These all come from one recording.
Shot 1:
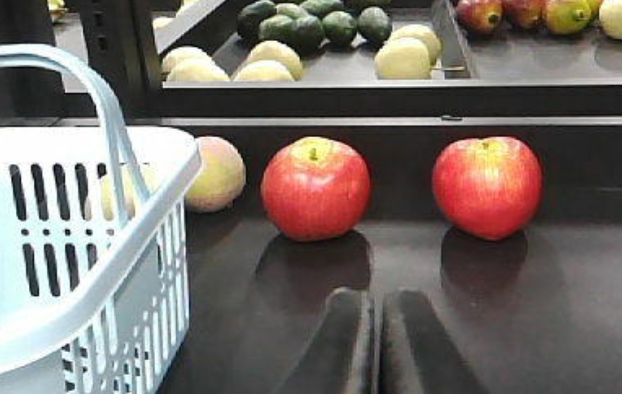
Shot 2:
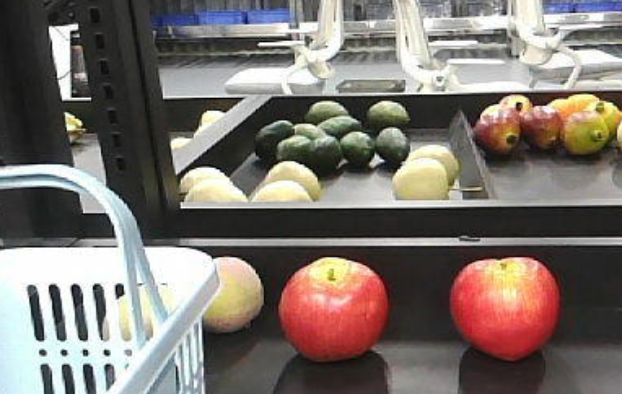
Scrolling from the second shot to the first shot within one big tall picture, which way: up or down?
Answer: down
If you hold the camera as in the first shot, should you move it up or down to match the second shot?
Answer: up
